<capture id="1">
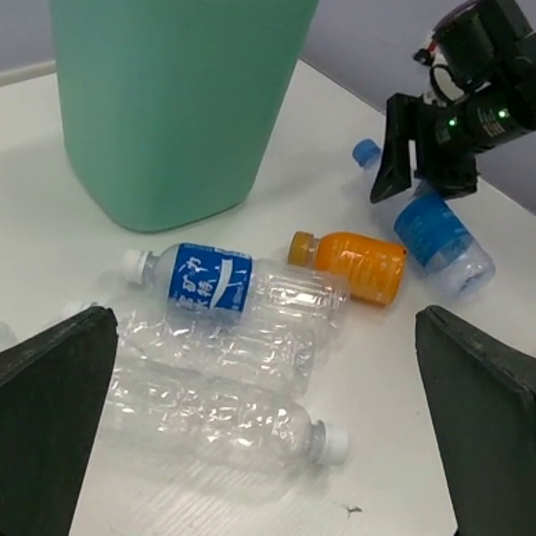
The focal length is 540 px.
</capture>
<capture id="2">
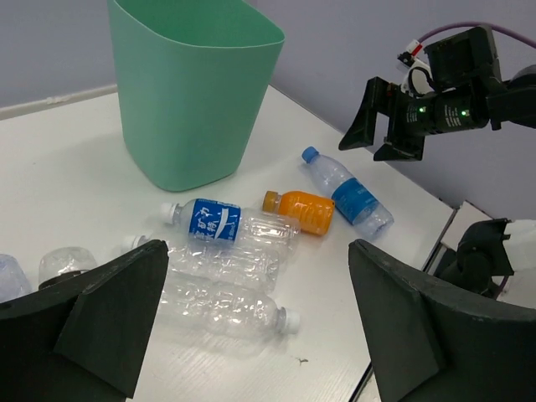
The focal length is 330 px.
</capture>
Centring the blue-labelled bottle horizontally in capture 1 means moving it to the left.
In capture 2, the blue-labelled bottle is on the right.
